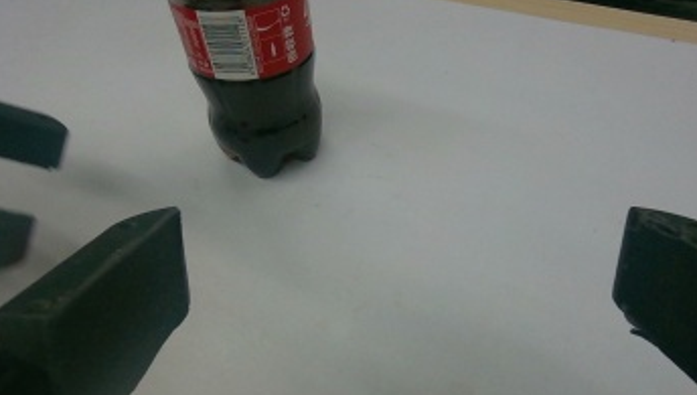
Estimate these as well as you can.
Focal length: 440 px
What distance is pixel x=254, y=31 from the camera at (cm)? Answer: about 18.5 cm
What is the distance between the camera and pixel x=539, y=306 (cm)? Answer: about 18.3 cm
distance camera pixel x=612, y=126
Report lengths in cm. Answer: about 25.9 cm
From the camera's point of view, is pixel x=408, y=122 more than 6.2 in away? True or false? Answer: true
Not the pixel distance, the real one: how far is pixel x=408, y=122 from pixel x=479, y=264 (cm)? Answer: about 11.0 cm
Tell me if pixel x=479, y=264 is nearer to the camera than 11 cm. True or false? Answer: false
